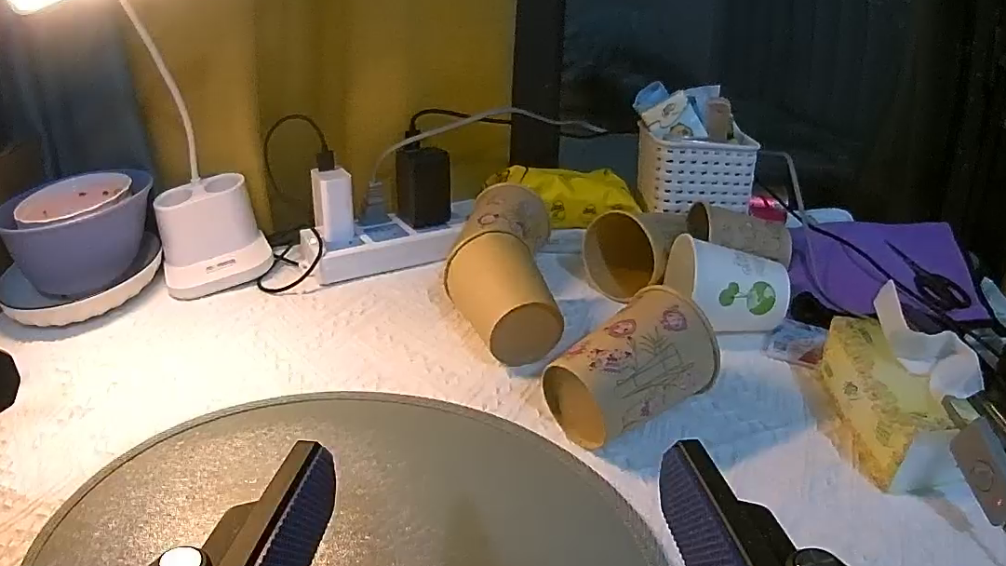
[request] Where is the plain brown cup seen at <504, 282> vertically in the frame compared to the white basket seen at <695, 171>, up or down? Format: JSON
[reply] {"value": "down"}
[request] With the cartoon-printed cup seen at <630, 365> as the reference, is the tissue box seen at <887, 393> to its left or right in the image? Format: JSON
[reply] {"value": "right"}
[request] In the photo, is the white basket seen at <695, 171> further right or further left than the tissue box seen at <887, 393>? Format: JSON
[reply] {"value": "left"}
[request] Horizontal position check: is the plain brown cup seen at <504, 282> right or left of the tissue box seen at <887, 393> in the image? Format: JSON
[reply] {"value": "left"}
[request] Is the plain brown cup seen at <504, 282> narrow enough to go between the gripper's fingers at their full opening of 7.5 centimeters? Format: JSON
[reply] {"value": true}
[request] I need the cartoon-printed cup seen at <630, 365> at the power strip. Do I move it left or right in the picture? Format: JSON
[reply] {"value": "left"}
